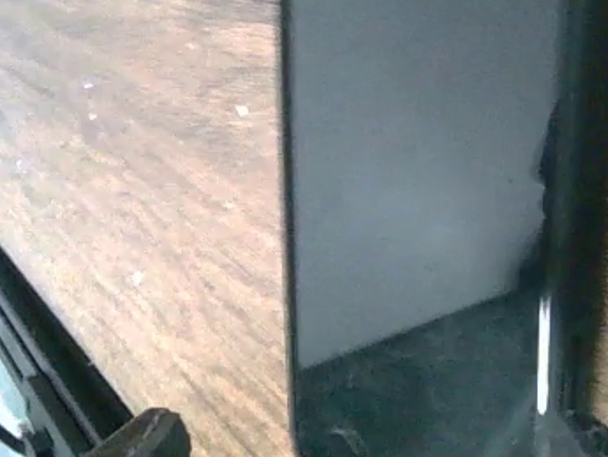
Operator: How far back from the lens is the point at (496, 200) in cm? Reply in plain English.
Robot: I'd estimate 11.2 cm.
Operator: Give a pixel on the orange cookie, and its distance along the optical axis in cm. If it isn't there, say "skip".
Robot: skip
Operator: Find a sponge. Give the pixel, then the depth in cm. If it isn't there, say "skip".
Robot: skip
Operator: How much farther away does the point at (178, 396) sit than the black-rimmed glossy slab at pixel (429, 172) in cm? Reply in plain English. If it isn't there, say "skip".
Robot: The point at (178, 396) sits 13.7 cm further back.
